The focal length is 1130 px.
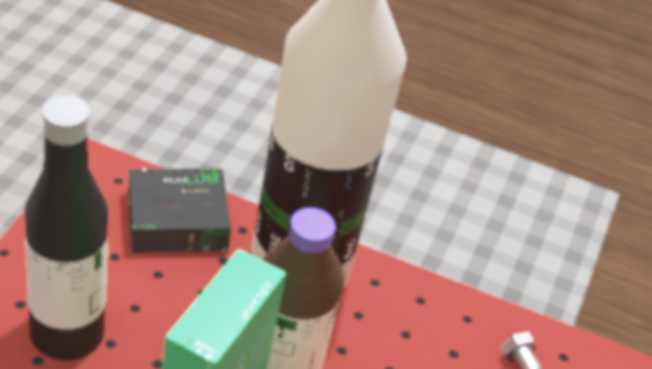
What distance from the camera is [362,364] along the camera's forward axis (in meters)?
0.911

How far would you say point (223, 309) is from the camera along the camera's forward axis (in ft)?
2.343

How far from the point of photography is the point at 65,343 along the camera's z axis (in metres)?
0.849

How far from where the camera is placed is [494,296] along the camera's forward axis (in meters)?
0.988

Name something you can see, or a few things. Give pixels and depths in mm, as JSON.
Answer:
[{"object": "box", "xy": [218, 366], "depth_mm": 690}, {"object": "bolt", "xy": [528, 364], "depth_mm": 915}]

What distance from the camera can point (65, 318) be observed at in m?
0.828
